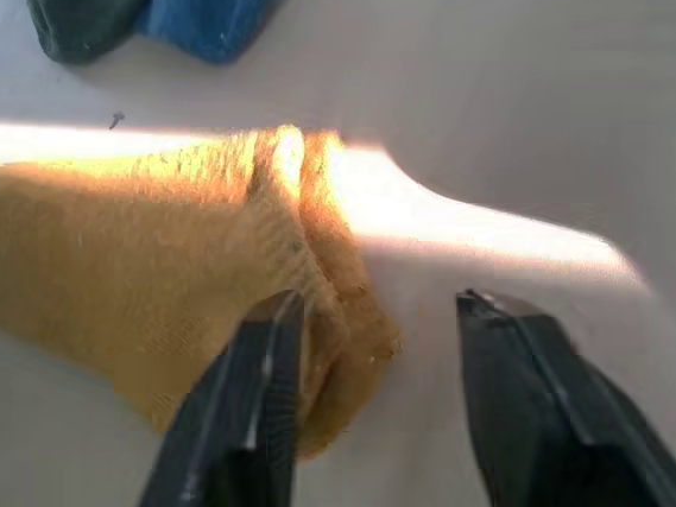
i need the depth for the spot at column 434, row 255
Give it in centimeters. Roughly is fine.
Approx. 13 cm
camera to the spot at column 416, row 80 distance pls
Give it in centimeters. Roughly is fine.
Approx. 15 cm
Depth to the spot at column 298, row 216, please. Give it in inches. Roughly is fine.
Approx. 5 in
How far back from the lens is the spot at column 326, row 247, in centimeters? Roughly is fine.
Approx. 12 cm
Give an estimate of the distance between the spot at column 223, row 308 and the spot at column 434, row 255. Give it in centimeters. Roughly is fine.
Approx. 6 cm
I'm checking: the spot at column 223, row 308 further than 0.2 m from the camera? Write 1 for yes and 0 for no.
0
